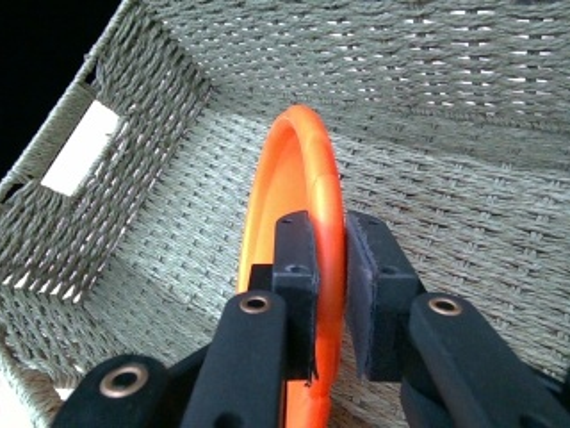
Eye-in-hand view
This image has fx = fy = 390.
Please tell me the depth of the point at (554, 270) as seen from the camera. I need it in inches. Roughly 7.8 in from the viewpoint.
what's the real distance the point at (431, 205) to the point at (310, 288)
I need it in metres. 0.187 m or so.
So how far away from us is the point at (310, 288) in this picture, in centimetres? About 7.6 cm from the camera.
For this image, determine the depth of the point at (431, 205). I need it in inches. Roughly 9.5 in from the viewpoint.
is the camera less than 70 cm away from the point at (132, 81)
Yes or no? yes
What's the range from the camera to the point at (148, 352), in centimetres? The point at (148, 352) sits about 30.0 cm away.
